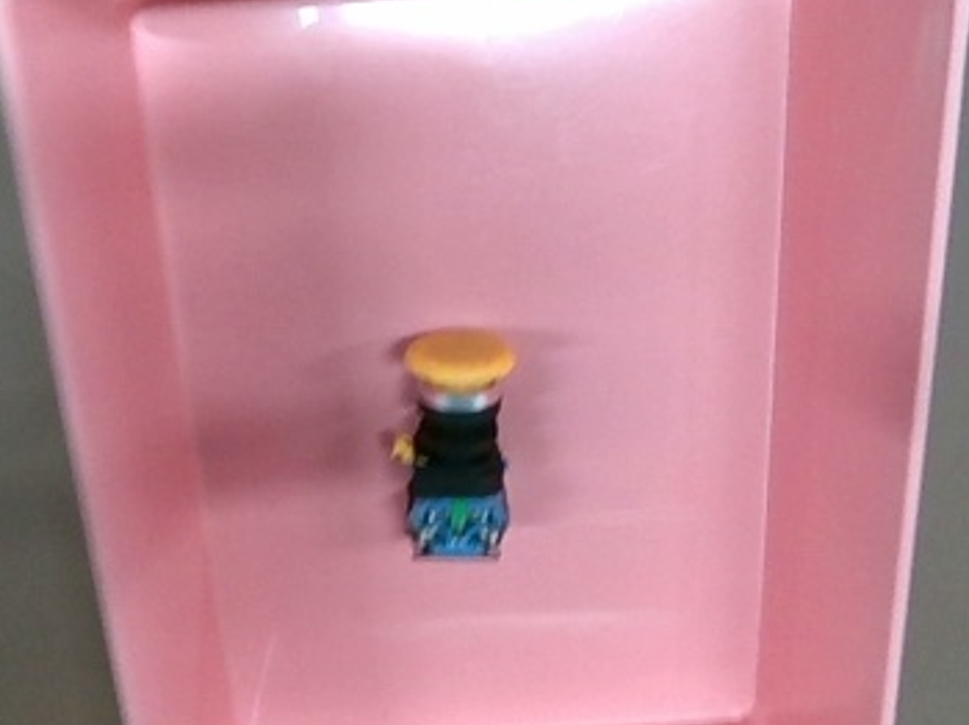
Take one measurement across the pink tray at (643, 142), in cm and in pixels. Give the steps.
Real size ≈ 24.0 cm
Edges: (75, 462), (925, 399)
Apparent size = √((925 − 75)² + (462 − 399)²) = 852 px
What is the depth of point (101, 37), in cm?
32.7
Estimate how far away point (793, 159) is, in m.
0.358
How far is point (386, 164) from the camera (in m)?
0.369
